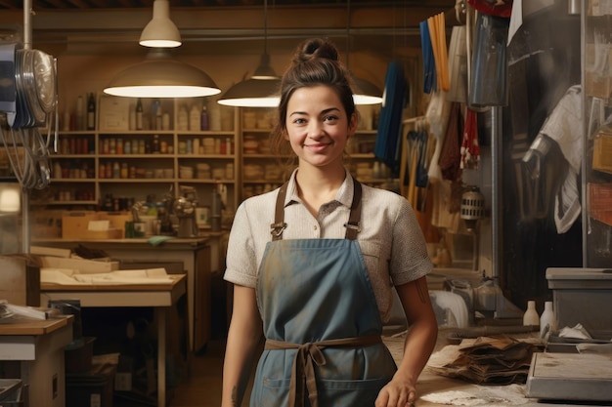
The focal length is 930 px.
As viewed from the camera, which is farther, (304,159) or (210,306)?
(210,306)

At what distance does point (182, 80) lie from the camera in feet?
18.5

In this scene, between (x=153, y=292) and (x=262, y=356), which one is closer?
(x=262, y=356)

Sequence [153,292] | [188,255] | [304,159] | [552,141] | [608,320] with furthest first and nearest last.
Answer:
[188,255] → [153,292] → [552,141] → [608,320] → [304,159]

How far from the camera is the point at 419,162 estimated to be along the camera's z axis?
643 cm

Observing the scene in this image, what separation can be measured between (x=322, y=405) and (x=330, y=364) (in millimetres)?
96

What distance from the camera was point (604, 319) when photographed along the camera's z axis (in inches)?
99.5

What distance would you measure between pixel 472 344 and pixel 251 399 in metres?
0.71

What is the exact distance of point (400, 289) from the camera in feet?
6.82

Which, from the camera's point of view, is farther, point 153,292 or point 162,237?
point 162,237

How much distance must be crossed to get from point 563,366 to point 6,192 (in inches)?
155

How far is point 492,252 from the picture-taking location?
4.78 m

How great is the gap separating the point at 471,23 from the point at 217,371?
4.37 m

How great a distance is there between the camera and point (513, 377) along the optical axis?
223 cm

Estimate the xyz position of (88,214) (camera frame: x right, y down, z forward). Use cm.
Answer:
(-203, 10, 863)

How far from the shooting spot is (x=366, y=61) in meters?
10.9

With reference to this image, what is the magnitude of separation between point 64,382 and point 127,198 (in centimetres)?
664

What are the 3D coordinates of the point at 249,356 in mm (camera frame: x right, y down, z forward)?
(-127, 348, 2096)

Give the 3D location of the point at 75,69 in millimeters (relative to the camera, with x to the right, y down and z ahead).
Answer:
(-2754, -1602, 11070)

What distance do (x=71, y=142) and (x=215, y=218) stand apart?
8.66ft

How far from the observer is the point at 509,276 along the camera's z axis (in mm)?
4672

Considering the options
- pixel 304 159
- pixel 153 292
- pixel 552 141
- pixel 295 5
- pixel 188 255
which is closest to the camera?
pixel 304 159

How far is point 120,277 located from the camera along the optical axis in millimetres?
5988
